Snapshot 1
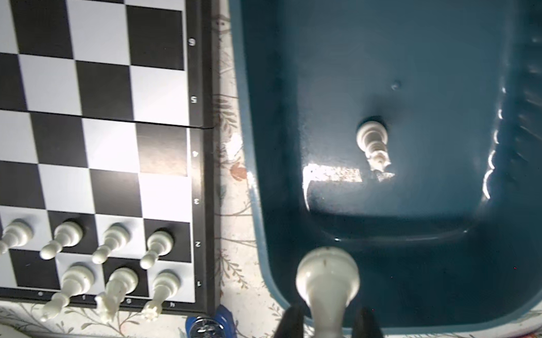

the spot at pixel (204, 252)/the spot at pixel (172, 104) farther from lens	the spot at pixel (204, 252)
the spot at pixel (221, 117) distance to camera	23.4 centimetres
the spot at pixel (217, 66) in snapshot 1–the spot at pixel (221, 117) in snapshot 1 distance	3.2 centimetres
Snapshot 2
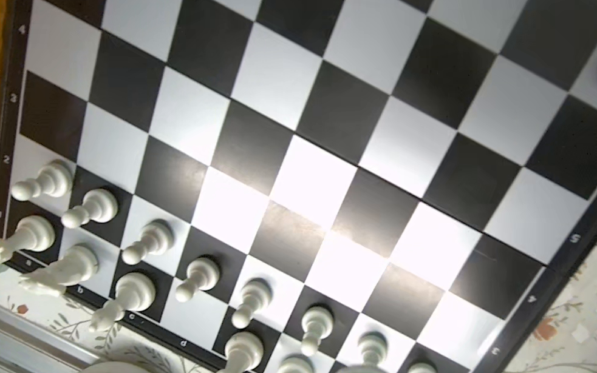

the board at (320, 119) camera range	18.1 centimetres
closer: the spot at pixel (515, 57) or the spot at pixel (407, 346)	the spot at pixel (515, 57)
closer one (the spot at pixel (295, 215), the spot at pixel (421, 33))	the spot at pixel (421, 33)
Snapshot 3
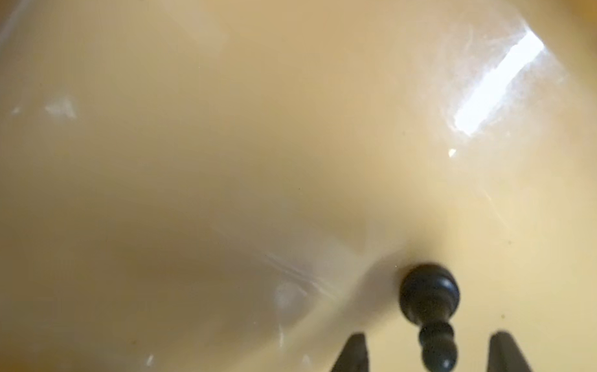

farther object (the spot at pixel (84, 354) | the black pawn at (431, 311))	the spot at pixel (84, 354)
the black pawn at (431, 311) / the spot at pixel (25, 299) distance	9.3 centimetres
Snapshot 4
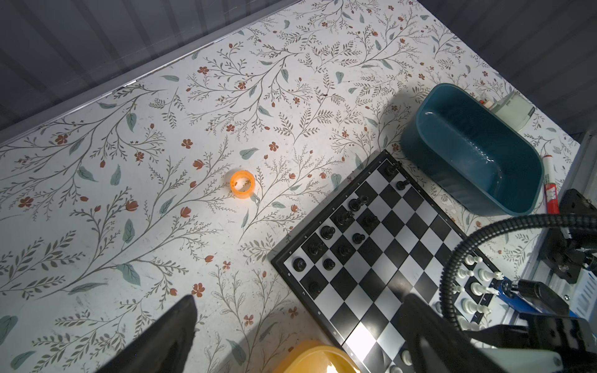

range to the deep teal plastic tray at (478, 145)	44.9 centimetres
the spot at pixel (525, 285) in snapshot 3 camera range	11.5 centimetres
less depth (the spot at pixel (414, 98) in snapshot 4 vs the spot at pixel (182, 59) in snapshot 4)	the spot at pixel (182, 59) in snapshot 4
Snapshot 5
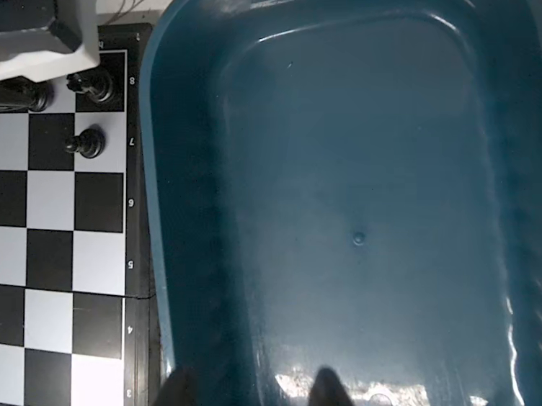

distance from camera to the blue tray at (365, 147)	24.8 centimetres
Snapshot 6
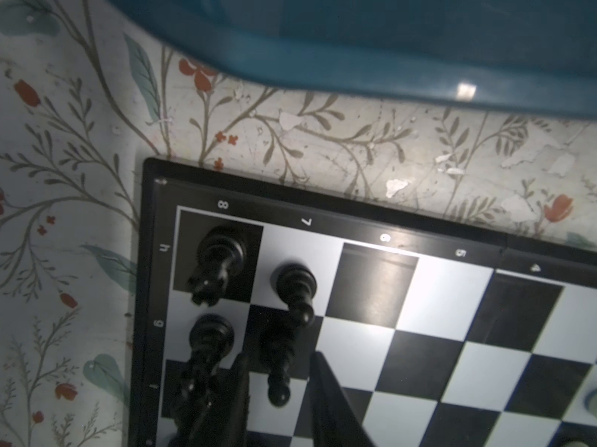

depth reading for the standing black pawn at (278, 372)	9.4 centimetres
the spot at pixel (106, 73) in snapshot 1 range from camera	21.8 centimetres
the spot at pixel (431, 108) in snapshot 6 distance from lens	10.6 centimetres
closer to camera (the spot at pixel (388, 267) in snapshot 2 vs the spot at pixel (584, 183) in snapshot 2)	the spot at pixel (584, 183) in snapshot 2
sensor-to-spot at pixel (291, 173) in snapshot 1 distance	23.2 centimetres
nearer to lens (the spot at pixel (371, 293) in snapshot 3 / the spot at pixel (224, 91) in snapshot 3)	the spot at pixel (224, 91) in snapshot 3
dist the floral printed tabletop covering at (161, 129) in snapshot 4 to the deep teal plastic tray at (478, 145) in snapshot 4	61.9 centimetres
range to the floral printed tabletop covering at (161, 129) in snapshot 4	34.6 centimetres
